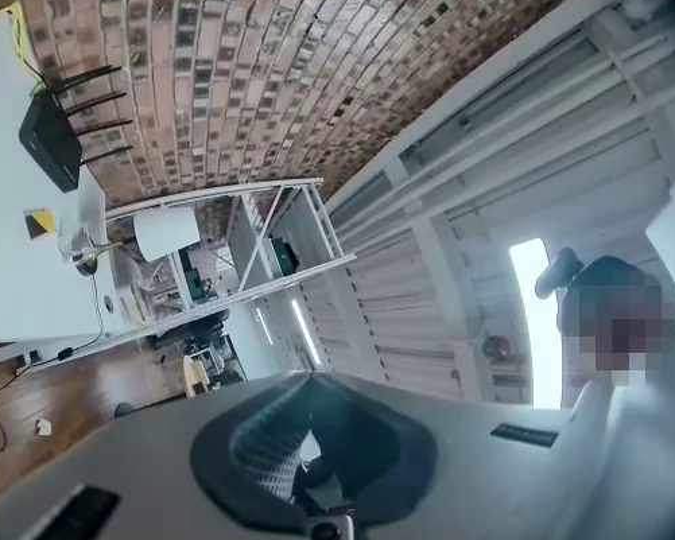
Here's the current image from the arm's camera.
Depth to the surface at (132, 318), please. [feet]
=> Approx. 2.6 ft.
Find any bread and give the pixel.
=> No bread visible.
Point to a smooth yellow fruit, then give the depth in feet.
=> Not in frame.
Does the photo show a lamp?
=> Yes.
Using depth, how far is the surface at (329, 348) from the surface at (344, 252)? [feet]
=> Approx. 9.3 ft.
